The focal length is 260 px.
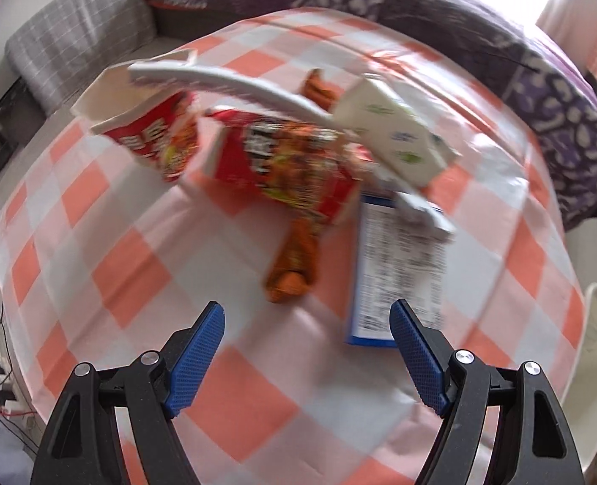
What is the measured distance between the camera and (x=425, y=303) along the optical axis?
131 millimetres

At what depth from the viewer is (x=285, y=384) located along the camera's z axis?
13.1cm

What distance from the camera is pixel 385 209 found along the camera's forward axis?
152 millimetres

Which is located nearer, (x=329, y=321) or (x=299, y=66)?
(x=329, y=321)

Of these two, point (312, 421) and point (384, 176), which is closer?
point (312, 421)

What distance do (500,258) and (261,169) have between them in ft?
0.599

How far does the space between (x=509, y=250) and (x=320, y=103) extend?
0.195 meters

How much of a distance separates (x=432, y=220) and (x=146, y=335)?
187 millimetres

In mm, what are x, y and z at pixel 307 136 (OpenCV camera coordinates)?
(4, -56, 130)

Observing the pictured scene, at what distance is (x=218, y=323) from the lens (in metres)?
0.107

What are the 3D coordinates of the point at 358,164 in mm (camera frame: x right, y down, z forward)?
(32, -42, 133)

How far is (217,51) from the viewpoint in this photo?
253mm

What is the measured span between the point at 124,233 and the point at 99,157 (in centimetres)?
10.6

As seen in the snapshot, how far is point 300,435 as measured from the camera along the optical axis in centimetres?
11.9

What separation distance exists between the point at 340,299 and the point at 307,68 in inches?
9.27

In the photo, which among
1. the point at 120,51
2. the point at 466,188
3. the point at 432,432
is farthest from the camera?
the point at 120,51

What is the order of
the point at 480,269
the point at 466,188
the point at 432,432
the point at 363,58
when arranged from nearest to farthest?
the point at 432,432 < the point at 480,269 < the point at 466,188 < the point at 363,58

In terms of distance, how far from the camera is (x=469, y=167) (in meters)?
0.187

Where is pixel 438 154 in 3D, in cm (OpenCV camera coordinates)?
(8.7, -5.5, 14.0)

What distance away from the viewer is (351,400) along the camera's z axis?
0.417ft

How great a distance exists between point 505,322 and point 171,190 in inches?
10.59

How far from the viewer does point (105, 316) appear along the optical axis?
14.1 cm

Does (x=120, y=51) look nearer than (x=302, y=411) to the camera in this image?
No
